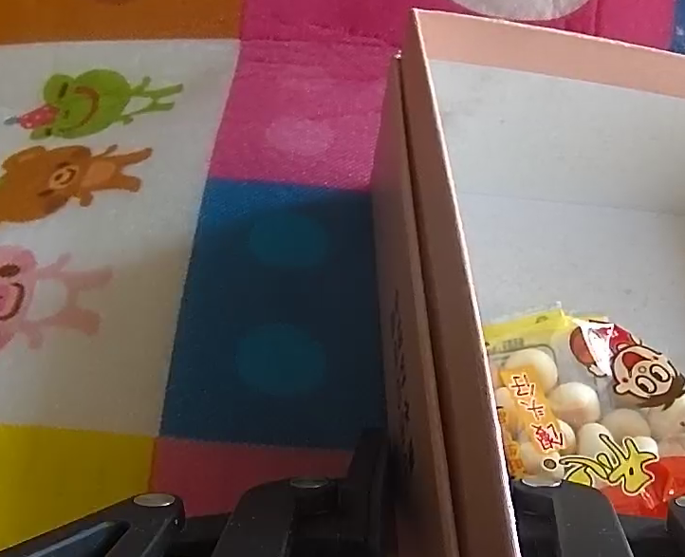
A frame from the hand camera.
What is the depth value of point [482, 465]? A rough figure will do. Close to 9 centimeters.
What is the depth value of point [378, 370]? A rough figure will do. Close to 18 centimeters.
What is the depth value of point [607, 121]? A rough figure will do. Close to 21 centimeters.
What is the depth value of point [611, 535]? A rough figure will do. Close to 8 centimeters.
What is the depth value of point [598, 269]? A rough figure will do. Close to 21 centimeters.
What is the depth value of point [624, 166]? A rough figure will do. Close to 22 centimeters.
